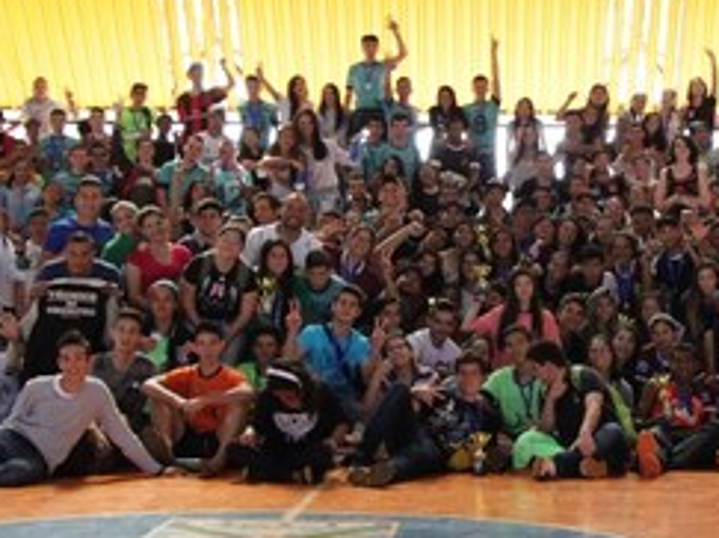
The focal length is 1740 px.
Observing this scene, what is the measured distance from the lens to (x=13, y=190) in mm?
16178

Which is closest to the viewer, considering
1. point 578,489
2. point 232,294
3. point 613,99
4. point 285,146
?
point 578,489

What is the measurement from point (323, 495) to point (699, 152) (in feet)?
25.3

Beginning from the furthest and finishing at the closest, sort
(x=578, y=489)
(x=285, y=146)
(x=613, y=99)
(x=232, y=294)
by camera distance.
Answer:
(x=613, y=99) > (x=285, y=146) > (x=232, y=294) > (x=578, y=489)

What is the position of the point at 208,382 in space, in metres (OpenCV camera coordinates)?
(-1.03, 0.79, 12.19)

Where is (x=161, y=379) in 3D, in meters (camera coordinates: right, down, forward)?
(-1.35, 0.77, 12.26)

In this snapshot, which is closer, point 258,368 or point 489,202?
point 258,368

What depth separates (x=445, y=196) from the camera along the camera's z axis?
1577cm

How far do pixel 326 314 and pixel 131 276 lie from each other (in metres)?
1.53

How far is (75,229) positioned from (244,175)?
9.29 ft

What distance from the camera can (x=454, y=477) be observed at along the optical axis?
11886 mm

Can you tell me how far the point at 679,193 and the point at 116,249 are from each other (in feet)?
17.8

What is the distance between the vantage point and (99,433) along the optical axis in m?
11.9

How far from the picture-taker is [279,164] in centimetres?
1621

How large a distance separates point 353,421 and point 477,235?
279 cm

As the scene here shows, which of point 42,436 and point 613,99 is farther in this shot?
point 613,99

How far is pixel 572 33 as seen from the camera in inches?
863

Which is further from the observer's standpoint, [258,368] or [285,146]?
[285,146]

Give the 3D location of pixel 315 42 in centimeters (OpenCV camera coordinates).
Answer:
(-54, -286, 2222)

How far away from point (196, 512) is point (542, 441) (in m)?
3.04

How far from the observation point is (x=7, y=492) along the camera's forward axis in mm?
11020

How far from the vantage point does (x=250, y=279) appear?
524 inches

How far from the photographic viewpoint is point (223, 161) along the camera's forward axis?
55.5 feet
